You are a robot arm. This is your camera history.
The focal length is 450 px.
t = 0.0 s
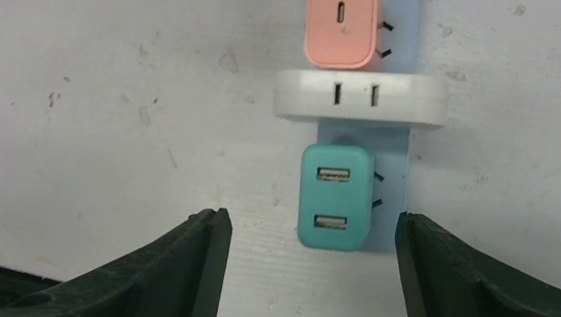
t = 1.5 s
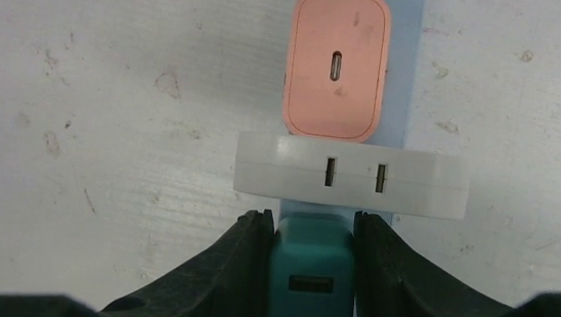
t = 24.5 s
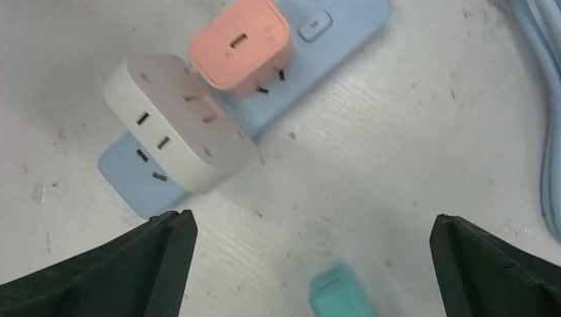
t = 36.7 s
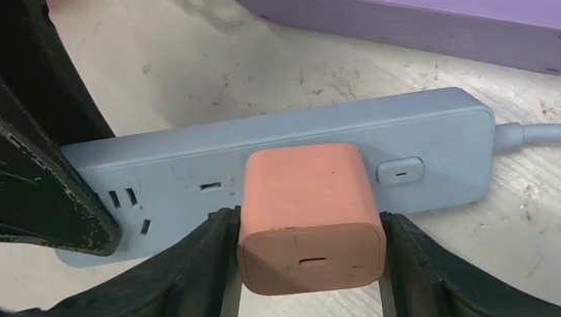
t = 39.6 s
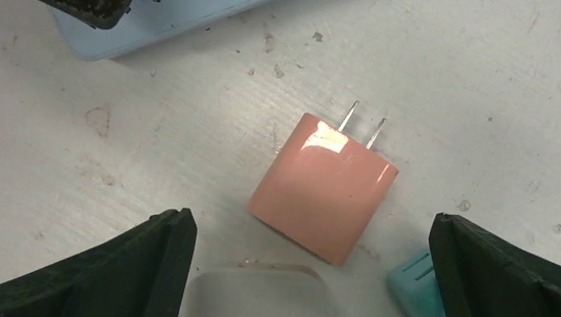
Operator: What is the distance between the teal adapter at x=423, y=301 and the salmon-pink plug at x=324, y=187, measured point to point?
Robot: About 51 millimeters.
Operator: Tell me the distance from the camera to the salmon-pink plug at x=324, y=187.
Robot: About 157 millimeters.
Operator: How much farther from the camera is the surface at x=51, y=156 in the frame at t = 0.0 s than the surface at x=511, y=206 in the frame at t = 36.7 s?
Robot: 96 millimeters.
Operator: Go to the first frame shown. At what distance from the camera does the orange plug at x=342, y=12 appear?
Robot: About 169 millimeters.
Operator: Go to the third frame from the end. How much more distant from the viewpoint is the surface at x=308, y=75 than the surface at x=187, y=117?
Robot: About 37 millimeters.
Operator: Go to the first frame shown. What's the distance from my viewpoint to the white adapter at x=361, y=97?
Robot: About 150 millimeters.
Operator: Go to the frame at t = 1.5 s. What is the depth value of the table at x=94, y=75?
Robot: About 202 millimeters.
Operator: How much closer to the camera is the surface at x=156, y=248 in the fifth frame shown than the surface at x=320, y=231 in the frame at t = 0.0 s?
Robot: 42 millimeters.
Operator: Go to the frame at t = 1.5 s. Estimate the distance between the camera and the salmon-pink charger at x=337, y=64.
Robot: About 123 millimeters.
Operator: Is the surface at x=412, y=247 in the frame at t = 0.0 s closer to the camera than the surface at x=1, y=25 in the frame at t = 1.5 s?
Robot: Yes.
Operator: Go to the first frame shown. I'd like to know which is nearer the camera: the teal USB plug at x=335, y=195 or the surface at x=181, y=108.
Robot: The teal USB plug at x=335, y=195.
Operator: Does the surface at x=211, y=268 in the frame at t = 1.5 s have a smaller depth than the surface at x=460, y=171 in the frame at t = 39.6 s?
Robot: Yes.
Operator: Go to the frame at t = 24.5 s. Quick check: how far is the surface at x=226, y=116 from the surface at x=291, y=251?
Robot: About 92 millimeters.
